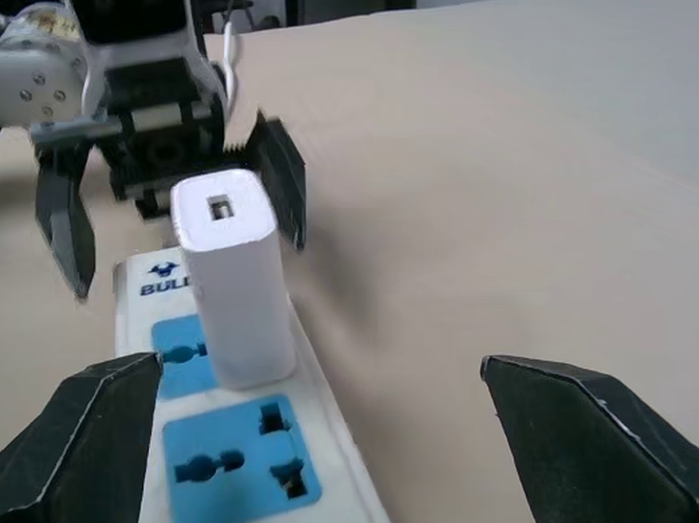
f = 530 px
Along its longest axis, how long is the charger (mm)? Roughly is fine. 61 mm
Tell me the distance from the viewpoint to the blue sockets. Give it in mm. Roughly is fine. 136 mm
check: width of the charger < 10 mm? Nope
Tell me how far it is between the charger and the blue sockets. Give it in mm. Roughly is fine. 44 mm
